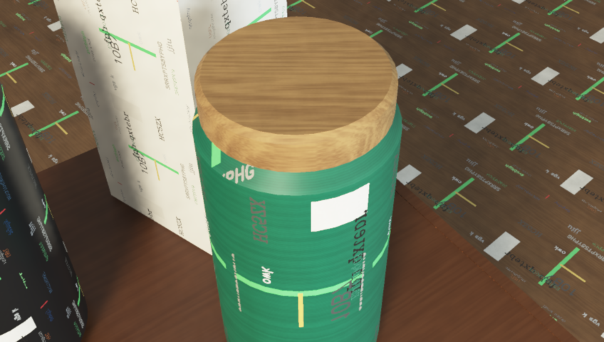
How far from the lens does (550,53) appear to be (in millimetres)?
1266

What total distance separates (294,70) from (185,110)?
8.0cm

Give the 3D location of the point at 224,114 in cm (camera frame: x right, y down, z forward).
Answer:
(-2.2, -1.6, 20.9)

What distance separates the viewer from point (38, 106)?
118.1 centimetres

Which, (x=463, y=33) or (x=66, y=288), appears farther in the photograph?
(x=463, y=33)

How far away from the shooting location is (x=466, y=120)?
3.753 ft

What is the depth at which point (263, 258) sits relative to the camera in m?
0.24

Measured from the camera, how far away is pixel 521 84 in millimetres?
1206

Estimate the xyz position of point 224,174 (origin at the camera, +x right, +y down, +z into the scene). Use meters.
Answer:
(-0.024, 0.001, 0.219)

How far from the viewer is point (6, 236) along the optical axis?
0.814ft

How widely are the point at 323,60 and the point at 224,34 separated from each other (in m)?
0.07

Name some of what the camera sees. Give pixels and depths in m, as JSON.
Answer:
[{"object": "jar", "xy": [298, 177], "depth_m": 0.213}]

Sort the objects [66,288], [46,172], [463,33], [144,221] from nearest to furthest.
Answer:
[66,288] < [144,221] < [46,172] < [463,33]

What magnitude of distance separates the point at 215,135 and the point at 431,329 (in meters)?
0.16

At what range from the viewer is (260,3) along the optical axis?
11.50 inches

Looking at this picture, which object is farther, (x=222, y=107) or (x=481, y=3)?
(x=481, y=3)

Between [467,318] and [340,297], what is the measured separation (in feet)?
0.32

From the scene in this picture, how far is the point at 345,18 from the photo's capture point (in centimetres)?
135.0
